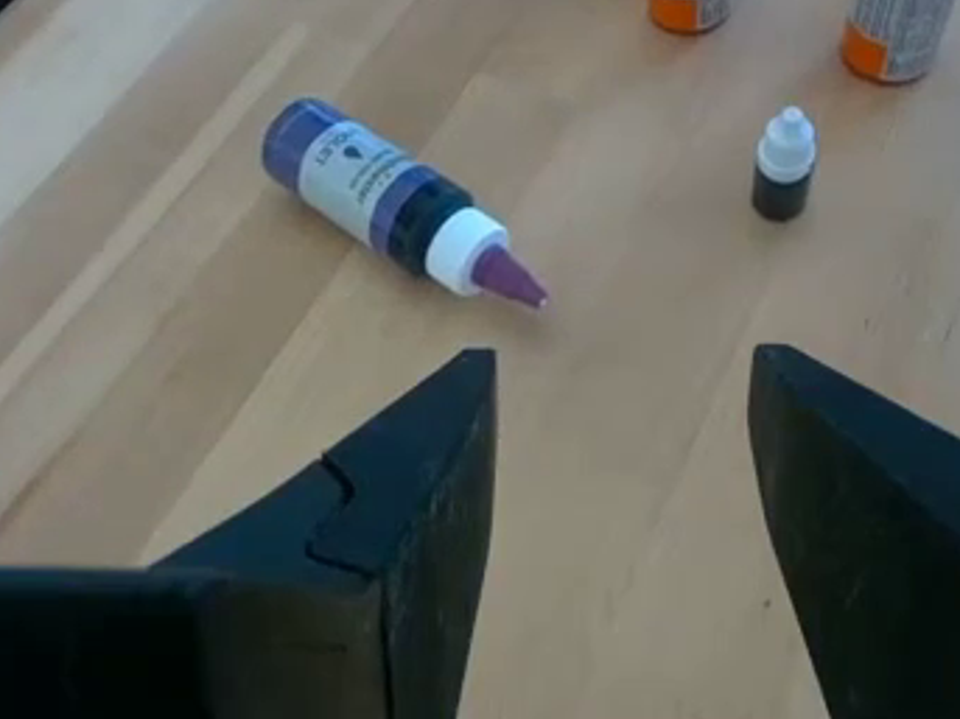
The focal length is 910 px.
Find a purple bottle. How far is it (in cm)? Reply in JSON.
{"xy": [382, 202], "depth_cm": 30.6}
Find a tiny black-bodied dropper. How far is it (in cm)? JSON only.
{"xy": [782, 160], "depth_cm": 29.4}
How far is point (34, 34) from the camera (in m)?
0.426
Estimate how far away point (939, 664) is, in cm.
6.5
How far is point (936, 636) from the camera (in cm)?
6.5
